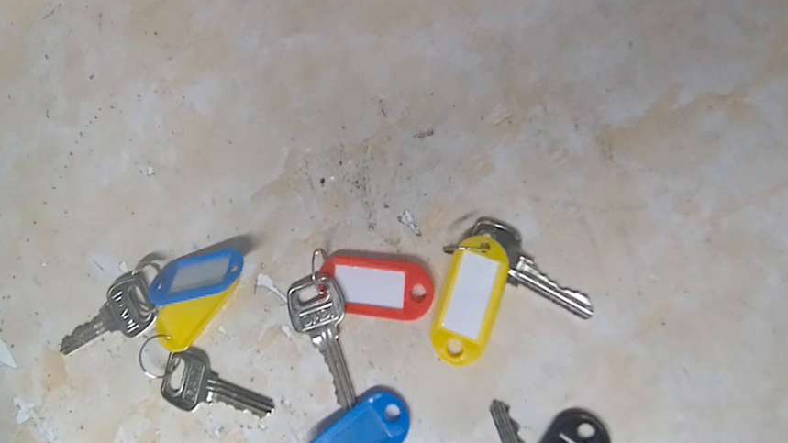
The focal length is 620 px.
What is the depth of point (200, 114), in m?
0.28
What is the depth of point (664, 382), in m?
0.23
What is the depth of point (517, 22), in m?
0.25
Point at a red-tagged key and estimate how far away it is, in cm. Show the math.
Position in the image: (387, 284)
Endpoints: (335, 281), (434, 292)
Span in the image = sqrt((434 - 335)**2 + (292 - 281)**2) = 100 px
Physical span ~ 4.0 cm
Distance from the camera = focal length * physical span / span in the image = 620 * 4.0 / 100 = 24.8 cm
